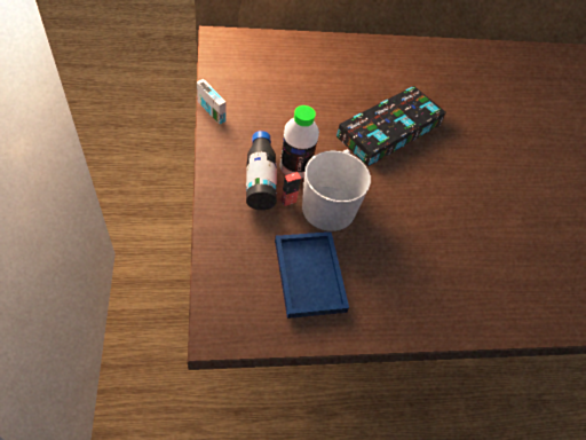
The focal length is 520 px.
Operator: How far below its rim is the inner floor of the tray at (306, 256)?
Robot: ~9mm
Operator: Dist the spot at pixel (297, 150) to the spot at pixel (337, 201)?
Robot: ~116mm
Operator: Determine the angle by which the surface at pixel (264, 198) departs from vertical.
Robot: ~1°
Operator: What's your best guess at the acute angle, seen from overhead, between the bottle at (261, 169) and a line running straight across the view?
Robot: ~88°
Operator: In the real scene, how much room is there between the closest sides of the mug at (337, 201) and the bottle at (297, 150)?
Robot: ~23mm
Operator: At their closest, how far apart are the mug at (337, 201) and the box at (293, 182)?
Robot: ~5mm
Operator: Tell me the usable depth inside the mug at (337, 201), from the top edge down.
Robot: ~76mm
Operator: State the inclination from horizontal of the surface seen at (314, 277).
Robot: ~0°
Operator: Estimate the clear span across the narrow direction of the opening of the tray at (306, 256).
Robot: ~70mm
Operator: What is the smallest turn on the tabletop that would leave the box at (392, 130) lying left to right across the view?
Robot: ~38°
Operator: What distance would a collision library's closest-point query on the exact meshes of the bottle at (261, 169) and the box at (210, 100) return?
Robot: ~70mm
